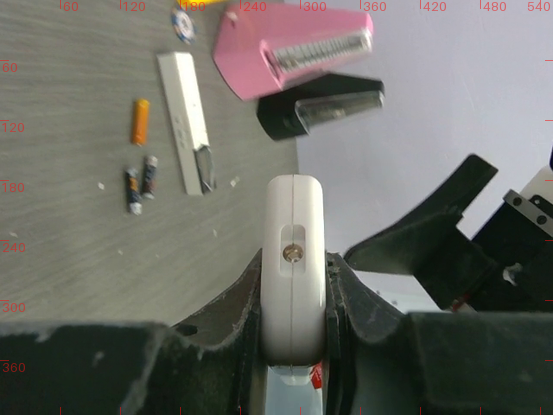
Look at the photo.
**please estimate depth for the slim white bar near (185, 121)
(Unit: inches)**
16.1 inches

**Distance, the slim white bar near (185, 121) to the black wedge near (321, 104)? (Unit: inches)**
10.5 inches

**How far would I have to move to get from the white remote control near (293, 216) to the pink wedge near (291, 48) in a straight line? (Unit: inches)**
17.2 inches

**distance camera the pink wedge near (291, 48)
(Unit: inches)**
19.1 inches

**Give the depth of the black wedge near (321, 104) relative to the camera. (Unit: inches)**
23.7 inches

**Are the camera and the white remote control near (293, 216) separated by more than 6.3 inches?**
no

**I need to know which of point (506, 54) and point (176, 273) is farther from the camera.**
point (506, 54)

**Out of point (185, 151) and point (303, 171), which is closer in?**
point (185, 151)

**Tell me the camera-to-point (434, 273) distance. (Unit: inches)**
10.4 inches

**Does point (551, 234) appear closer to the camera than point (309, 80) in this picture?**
yes

